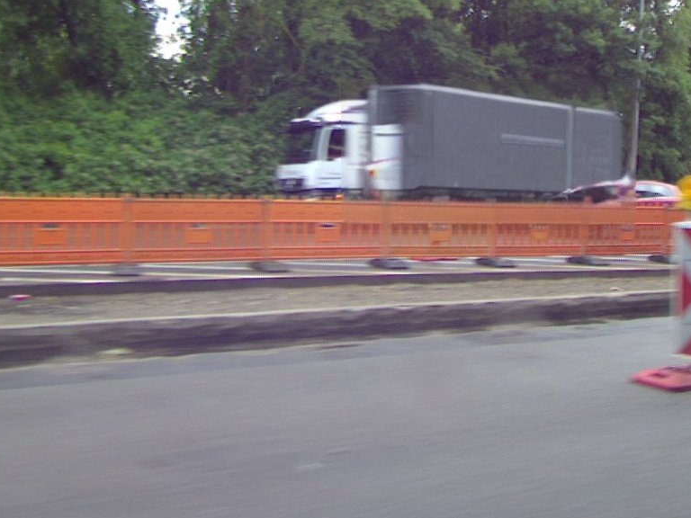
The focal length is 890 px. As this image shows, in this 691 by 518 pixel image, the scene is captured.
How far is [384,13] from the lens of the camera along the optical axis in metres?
26.7

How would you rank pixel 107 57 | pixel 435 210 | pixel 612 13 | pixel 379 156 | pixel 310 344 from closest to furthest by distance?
pixel 310 344, pixel 435 210, pixel 379 156, pixel 107 57, pixel 612 13

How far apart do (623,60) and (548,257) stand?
1810cm

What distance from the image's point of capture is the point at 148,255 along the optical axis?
43.3 feet

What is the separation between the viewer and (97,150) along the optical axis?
85.7ft

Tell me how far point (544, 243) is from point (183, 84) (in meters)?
17.4

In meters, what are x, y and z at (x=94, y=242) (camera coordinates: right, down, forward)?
(-3.65, -0.24, 12.92)

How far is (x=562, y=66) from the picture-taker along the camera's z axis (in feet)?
105

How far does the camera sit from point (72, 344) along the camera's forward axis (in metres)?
8.18

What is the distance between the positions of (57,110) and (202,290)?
59.9 feet

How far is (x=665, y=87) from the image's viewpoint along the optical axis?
34277mm

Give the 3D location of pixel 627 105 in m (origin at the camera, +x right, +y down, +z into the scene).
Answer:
(10.88, -5.71, 33.76)

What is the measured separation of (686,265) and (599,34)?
26224mm

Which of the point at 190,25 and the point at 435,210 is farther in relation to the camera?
the point at 190,25

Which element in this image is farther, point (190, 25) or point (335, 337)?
point (190, 25)

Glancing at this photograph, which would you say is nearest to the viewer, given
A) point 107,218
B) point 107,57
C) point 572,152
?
point 107,218

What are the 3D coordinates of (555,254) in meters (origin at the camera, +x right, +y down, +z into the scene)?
(3.98, -0.08, 16.74)

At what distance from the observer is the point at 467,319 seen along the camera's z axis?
10475mm

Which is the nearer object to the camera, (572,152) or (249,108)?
(572,152)

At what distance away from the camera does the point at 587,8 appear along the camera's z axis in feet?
100

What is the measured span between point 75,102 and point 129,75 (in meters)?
2.64

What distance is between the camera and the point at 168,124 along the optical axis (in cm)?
2776

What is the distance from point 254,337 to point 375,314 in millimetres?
1528
